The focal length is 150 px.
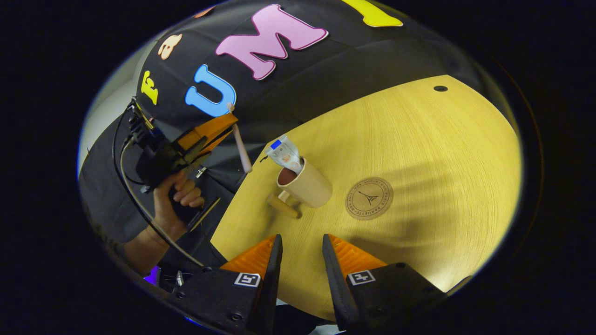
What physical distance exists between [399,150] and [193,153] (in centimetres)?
39.9

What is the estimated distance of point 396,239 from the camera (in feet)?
0.522

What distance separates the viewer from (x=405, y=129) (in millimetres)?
265

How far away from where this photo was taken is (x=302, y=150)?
1.819 feet

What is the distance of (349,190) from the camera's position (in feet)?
0.940

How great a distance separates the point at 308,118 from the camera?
664mm

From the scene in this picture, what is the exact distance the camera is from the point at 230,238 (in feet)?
1.647

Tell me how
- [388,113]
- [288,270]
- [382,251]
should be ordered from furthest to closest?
1. [388,113]
2. [288,270]
3. [382,251]

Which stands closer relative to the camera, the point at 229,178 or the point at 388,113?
the point at 388,113

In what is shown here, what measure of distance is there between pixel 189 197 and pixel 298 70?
0.561 metres

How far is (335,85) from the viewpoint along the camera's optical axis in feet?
1.551

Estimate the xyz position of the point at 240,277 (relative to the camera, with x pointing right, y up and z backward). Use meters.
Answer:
(-0.036, -0.073, -0.065)

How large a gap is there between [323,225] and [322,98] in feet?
1.758

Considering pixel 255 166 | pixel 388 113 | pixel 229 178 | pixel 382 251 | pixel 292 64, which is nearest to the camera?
pixel 382 251

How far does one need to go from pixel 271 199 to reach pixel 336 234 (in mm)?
140

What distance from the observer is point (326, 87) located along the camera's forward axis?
0.491 meters

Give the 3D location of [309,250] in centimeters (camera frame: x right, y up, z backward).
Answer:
(2.1, -16.8, -25.1)

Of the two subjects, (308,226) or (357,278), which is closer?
(357,278)

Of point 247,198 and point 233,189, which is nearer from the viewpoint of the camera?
point 247,198

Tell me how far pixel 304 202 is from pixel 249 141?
2.344 feet

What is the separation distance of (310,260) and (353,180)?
0.199 meters

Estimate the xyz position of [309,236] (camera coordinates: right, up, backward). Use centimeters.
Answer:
(2.3, -14.5, -27.5)

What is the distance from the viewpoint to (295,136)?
0.712 metres
